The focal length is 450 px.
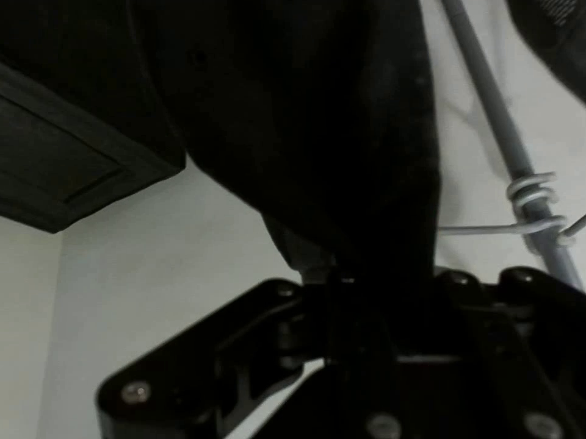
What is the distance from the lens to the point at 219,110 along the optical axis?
151mm

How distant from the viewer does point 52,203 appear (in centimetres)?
114.6

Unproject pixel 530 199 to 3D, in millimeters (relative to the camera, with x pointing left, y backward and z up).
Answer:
(-291, -563, 25)

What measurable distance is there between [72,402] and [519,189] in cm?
114.9

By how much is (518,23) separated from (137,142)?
0.784 metres

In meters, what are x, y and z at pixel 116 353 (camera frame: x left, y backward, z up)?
(0.444, -1.110, -0.339)

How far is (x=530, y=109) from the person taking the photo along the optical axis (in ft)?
2.474

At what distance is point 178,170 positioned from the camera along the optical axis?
1.038 meters

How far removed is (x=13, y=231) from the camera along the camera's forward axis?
4.245 feet

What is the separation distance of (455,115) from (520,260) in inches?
11.29

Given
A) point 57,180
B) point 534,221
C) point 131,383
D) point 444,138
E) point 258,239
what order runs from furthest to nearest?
1. point 57,180
2. point 258,239
3. point 444,138
4. point 534,221
5. point 131,383

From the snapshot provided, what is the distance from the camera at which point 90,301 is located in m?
1.235

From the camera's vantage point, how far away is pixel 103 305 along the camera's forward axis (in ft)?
3.937

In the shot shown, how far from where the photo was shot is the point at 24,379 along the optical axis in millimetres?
1181

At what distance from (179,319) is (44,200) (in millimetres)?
482

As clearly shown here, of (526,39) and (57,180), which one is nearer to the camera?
(526,39)

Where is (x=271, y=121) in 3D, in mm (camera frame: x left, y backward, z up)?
(7, -152, 33)

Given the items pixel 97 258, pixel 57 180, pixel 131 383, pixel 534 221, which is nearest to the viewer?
pixel 131 383

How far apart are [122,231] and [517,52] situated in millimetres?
1039

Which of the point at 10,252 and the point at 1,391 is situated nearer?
the point at 1,391

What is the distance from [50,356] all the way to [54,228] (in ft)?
1.222

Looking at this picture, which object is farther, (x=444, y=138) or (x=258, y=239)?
(x=258, y=239)

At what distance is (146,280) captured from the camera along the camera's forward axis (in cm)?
114.0
